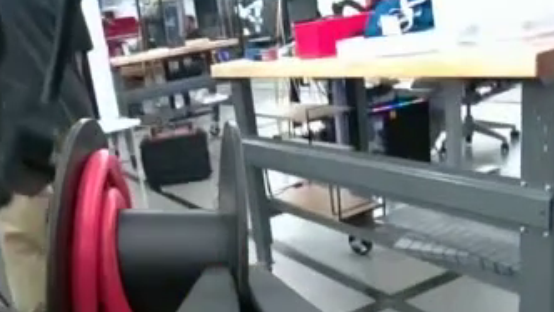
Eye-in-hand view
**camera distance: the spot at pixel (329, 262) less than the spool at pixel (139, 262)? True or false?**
False

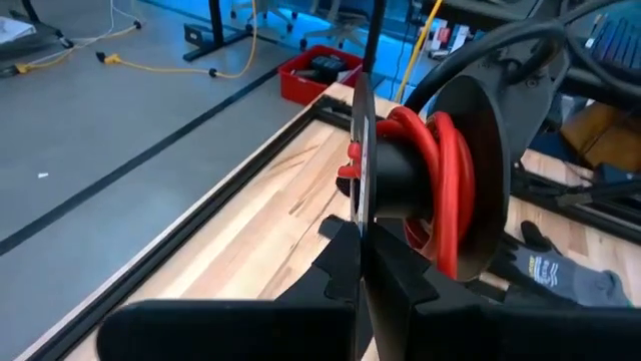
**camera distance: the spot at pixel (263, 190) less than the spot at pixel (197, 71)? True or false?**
True

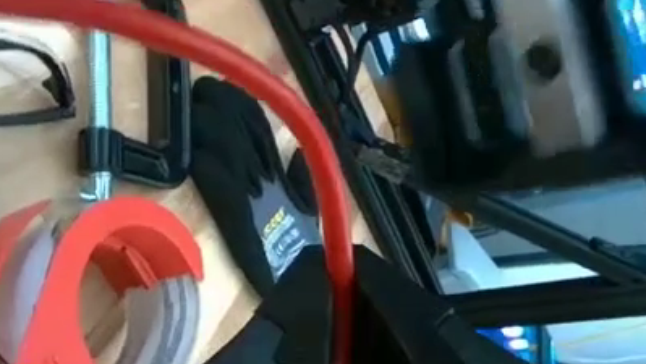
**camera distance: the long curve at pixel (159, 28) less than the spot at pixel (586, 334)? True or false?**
True

